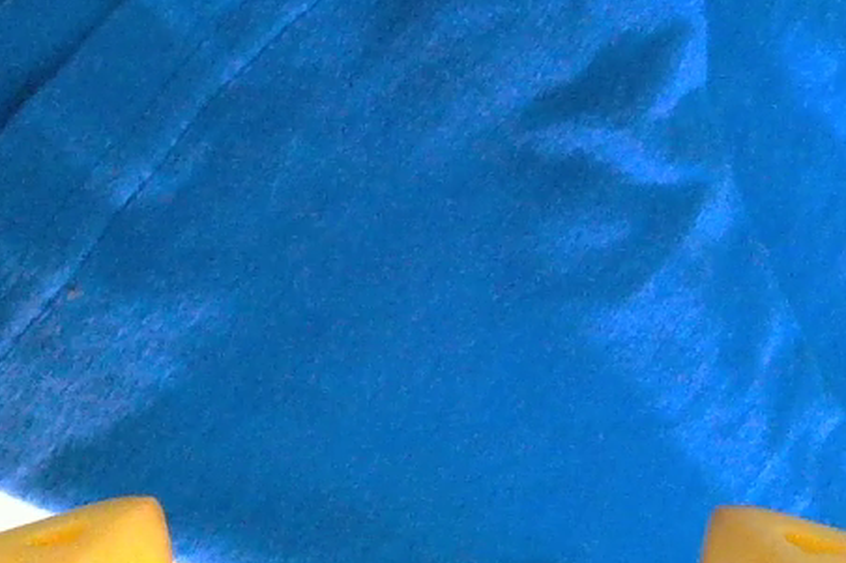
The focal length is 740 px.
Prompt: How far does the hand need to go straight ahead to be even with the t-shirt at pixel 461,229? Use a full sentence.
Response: For the fingertips to be even with the t-shirt at pixel 461,229, the arm must advance 57 millimetres.

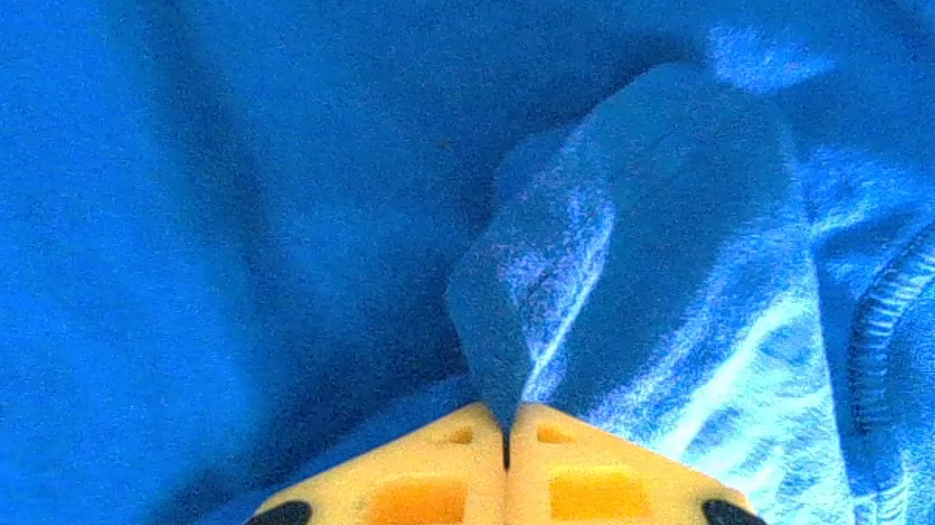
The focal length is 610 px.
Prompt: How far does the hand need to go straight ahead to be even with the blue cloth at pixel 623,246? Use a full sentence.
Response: For the fingertips to be even with the blue cloth at pixel 623,246, the arm must advance 40 millimetres.

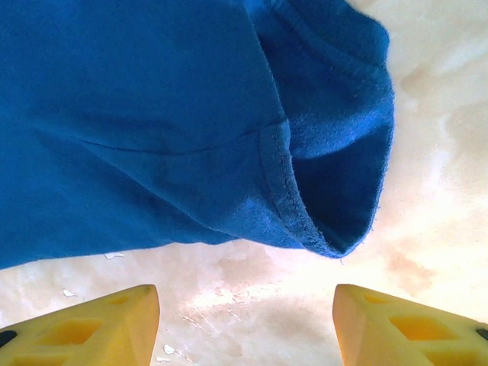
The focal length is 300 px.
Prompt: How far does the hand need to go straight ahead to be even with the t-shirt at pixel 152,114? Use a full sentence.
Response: For the fingertips to be even with the t-shirt at pixel 152,114, the arm must advance 74 millimetres.

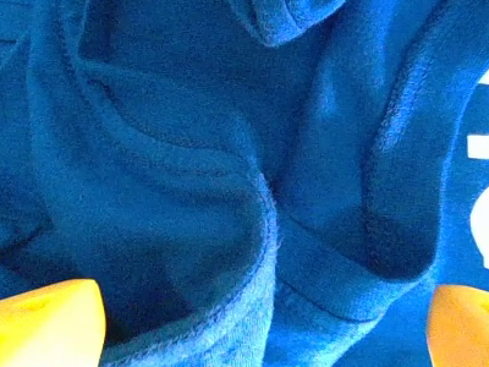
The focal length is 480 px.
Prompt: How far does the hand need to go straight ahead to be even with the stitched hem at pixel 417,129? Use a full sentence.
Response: For the fingertips to be even with the stitched hem at pixel 417,129, the arm must advance 52 millimetres.

